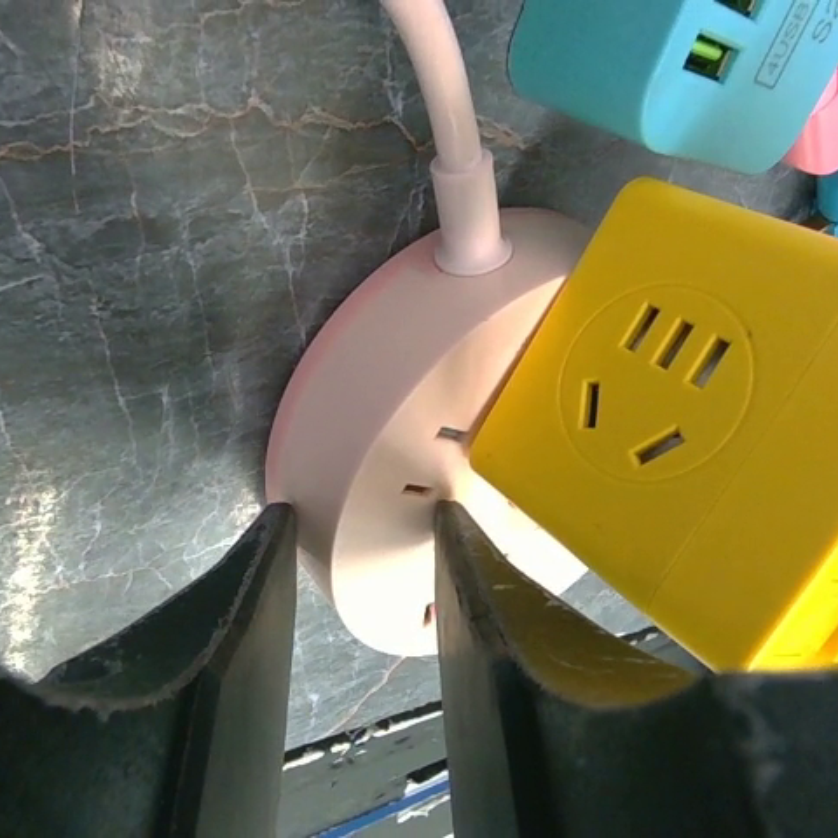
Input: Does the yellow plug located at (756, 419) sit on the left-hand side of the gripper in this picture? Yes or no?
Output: no
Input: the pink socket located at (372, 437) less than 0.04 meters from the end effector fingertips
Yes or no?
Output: yes
